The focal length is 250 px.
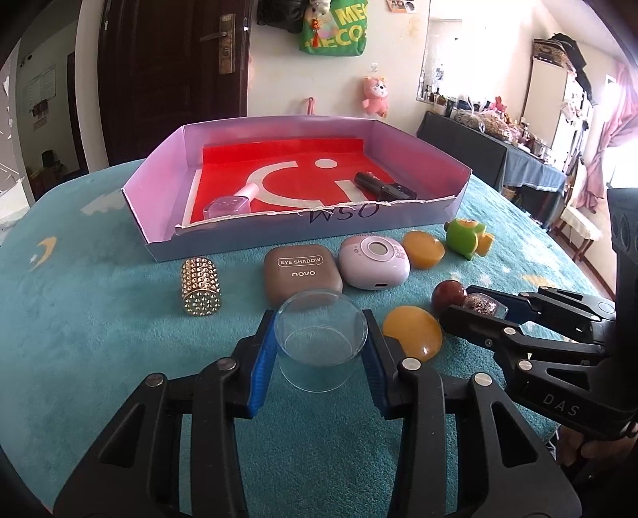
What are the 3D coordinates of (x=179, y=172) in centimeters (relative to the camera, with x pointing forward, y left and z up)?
(27.1, 17.8, 10.6)

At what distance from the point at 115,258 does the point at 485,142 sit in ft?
4.550

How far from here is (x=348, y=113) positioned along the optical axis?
120.8cm

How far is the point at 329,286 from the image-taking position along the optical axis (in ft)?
0.487

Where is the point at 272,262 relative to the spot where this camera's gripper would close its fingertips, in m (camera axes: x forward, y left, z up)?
(0.027, 0.028, 0.029)

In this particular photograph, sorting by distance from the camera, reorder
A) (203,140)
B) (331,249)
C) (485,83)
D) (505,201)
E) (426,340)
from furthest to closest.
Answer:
(485,83), (505,201), (203,140), (331,249), (426,340)

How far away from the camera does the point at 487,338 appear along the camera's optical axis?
10.3 cm

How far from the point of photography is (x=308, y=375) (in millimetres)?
93

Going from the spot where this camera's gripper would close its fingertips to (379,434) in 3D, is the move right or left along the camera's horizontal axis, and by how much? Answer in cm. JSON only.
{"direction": "right", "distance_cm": 3.1}

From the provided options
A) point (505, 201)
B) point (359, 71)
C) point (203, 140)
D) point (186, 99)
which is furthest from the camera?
point (359, 71)

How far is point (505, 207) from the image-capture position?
325 millimetres

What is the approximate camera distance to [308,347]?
0.292 feet

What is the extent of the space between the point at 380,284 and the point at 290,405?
9.5 centimetres

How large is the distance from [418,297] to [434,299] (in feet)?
0.049

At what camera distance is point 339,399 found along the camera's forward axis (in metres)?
0.110

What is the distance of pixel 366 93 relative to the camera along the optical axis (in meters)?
1.106

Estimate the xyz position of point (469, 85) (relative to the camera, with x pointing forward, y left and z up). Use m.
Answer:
(1.198, -1.095, 1.214)

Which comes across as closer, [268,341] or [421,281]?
[268,341]

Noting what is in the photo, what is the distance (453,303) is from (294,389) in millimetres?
112

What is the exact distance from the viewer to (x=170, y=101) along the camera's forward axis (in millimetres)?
742

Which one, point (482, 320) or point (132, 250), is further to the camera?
point (132, 250)

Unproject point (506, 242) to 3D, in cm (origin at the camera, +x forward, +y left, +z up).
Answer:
(23.4, -23.1, 1.4)

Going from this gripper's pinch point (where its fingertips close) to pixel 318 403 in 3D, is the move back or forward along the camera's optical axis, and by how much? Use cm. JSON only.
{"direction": "back", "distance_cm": 2.3}

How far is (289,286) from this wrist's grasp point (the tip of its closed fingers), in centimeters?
2.7

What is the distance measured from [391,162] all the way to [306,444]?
14.41 inches

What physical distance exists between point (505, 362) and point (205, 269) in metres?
0.175

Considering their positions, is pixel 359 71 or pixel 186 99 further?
pixel 359 71
